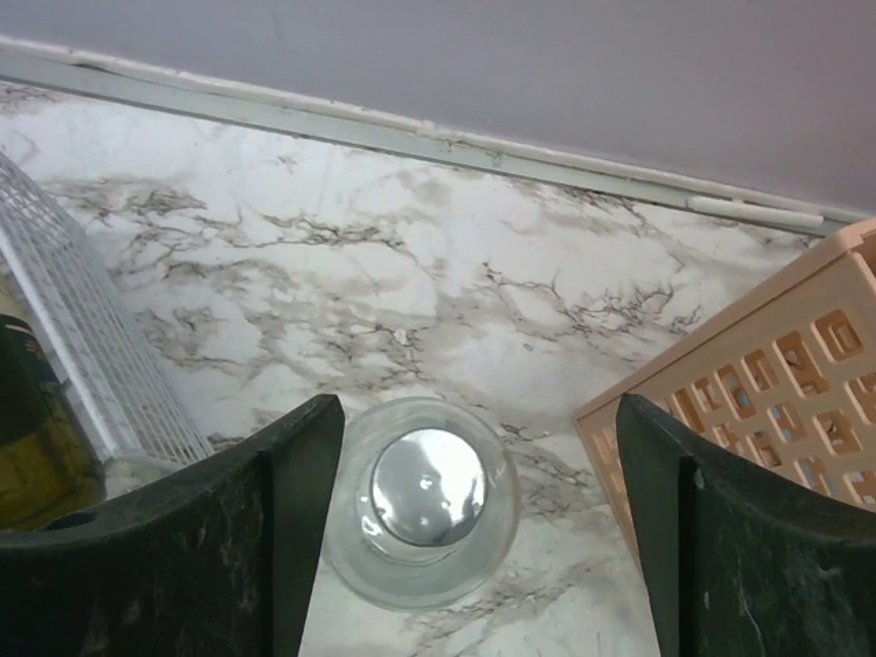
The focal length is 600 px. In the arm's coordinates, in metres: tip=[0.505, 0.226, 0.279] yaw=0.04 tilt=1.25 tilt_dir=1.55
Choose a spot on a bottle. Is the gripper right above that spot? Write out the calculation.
Bottle: pixel (10, 471)
Spot straight below the gripper: (438, 505)
Gap right in the picture: about -0.156 m
Gap up in the picture: about -0.006 m, ignoring height (the point only appears above the landing spot because of the viewpoint)
Picture right, in the arm's axes = (cos(yaw), sin(yaw)) = (cos(0.04), sin(0.04)) = (0.999, 0.040)
Picture up, in the arm's axes = (-sin(yaw), cos(yaw)) = (-0.040, 0.999)
Move = gap right * picture right + gap up * picture up = -0.156 * (0.999, 0.040) + (-0.006) * (-0.040, 0.999) = (-0.156, -0.012) m
Goal = tip + move = (0.505, 0.226) + (-0.156, -0.012) = (0.349, 0.214) m
Distance to move = sqrt((-0.156)^2 + (-0.012)^2) = 0.156 m
Lined up (within 0.02 m)? 0.156 >= 0.02, so no
